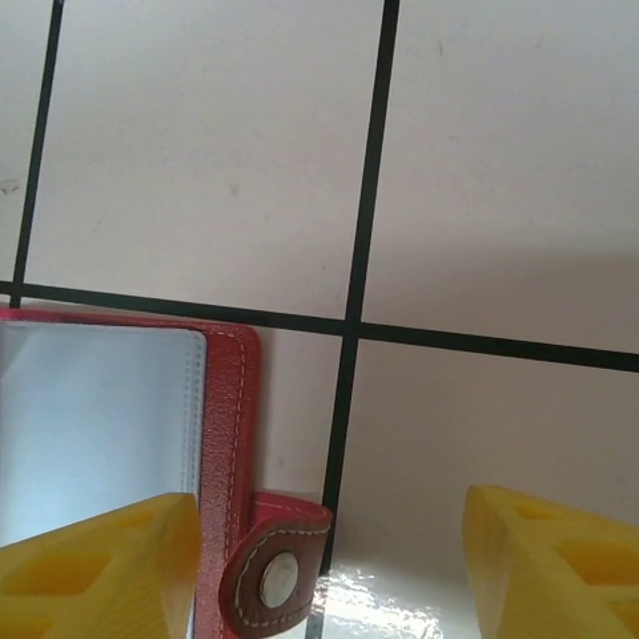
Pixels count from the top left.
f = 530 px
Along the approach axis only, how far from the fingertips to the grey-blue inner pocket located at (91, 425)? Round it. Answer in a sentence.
Measured along the approach axis, the fingertips are short of the grey-blue inner pocket located at (91, 425) by 0.04 metres.
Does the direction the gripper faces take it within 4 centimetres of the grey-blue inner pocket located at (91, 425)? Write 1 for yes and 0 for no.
0
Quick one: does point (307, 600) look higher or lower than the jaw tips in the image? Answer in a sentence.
Point (307, 600) is lower in the image.
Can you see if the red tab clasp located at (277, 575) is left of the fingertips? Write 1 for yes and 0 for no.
1
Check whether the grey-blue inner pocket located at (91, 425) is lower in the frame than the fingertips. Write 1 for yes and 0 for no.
0.
